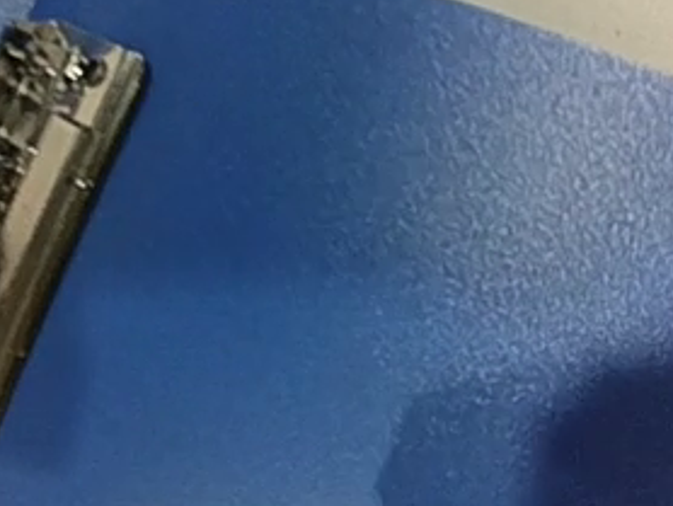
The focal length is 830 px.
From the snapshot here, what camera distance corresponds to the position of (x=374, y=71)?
12.7 cm

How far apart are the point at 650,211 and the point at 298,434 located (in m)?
0.062

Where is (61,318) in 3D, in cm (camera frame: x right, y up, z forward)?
(-4.9, -1.3, 14.4)

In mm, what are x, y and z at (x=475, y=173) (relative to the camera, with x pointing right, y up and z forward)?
(21, 12, 121)

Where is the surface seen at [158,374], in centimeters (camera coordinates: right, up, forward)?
(-2.9, -2.1, 13.6)

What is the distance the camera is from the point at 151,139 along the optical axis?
0.140 m

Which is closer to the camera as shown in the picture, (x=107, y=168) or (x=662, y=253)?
(x=662, y=253)

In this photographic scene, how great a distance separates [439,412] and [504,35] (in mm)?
57

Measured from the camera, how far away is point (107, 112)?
0.457 feet

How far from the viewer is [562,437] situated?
11.4 centimetres

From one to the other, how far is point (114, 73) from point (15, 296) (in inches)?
1.74

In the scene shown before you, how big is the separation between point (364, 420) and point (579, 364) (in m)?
0.033

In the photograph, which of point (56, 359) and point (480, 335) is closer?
point (480, 335)

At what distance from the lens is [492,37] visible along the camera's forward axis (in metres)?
0.121

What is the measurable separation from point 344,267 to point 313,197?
0.012m

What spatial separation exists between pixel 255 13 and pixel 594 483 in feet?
0.303

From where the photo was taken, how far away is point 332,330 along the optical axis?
0.414 feet

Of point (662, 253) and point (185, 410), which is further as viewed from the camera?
point (185, 410)

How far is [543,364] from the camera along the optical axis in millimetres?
115

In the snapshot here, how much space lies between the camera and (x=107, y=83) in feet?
0.459

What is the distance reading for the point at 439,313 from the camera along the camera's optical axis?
12.1 centimetres
